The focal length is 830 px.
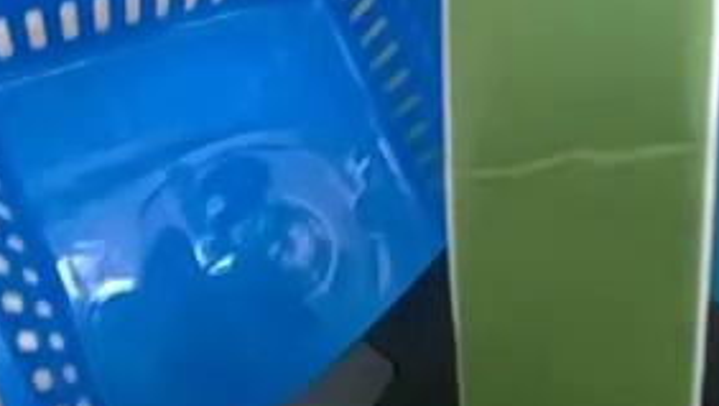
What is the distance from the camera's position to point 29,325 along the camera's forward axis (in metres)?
0.158

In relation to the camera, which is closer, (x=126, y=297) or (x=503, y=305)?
(x=503, y=305)

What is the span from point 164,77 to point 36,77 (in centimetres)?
2.7

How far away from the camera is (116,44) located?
19.8 cm

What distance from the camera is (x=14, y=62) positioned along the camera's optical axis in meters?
0.190

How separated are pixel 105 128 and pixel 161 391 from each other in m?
0.060

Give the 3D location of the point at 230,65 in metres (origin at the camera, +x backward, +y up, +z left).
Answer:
(-0.206, 0.034, 0.031)

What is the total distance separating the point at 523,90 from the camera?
0.052 meters

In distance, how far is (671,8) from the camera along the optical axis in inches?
1.92

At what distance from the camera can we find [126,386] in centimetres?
18.8

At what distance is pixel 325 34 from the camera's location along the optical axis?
21.5 cm

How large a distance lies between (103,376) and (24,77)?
6.8cm

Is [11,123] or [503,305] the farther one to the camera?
[11,123]

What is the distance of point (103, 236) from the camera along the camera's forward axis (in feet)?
0.632

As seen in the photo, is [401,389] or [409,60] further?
[409,60]

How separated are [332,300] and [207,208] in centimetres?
3.7

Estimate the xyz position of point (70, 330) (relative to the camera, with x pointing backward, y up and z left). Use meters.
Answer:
(-0.185, -0.026, 0.059)

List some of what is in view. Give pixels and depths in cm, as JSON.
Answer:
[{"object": "small blue tray", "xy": [141, 128], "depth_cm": 19.8}]
